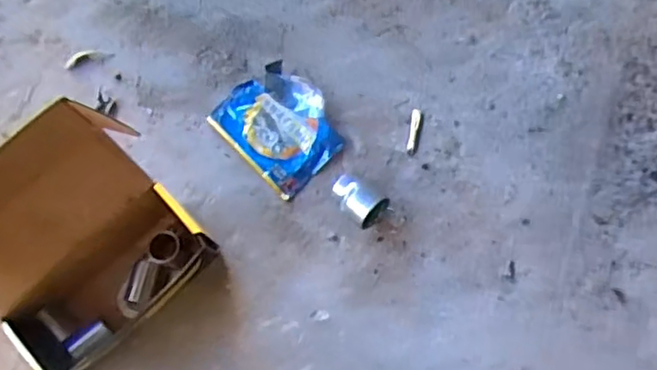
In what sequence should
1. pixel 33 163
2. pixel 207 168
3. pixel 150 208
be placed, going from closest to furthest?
pixel 33 163, pixel 150 208, pixel 207 168

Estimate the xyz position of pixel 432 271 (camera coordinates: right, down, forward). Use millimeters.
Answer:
(97, 80, 580)

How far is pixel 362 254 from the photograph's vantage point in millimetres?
590

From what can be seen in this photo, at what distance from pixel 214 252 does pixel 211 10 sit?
0.888 feet

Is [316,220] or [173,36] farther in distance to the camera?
[173,36]

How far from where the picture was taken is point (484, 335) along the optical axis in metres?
0.561

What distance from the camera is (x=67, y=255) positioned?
1.785ft

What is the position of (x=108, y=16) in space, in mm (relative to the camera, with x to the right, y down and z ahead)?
(-241, -184, 686)

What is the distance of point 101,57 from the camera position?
66.8 centimetres

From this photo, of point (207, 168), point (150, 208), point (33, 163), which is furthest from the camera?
point (207, 168)

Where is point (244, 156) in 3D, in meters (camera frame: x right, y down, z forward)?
(-0.083, -0.029, 0.621)

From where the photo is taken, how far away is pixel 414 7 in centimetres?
66.4

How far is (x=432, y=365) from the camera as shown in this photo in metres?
0.555

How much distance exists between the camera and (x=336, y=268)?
0.587 meters

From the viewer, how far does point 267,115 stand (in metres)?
0.629

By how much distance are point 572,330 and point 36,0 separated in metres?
0.657

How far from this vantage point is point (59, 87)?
0.651 meters

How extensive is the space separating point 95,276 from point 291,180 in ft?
0.664

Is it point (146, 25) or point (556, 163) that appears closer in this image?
point (556, 163)

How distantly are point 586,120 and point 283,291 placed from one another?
339 mm

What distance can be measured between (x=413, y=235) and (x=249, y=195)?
163mm

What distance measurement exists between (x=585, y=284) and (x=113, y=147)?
43.5cm
